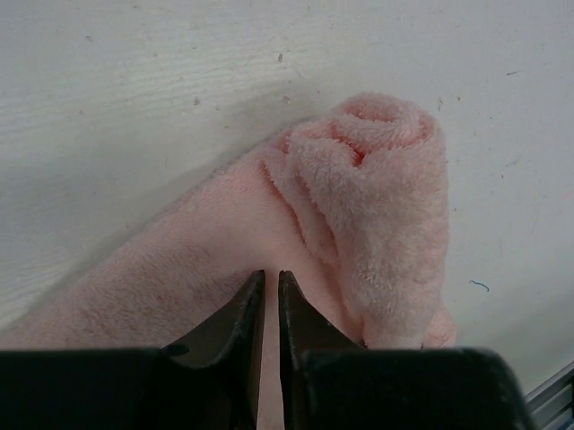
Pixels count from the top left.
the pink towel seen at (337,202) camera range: 130 millimetres
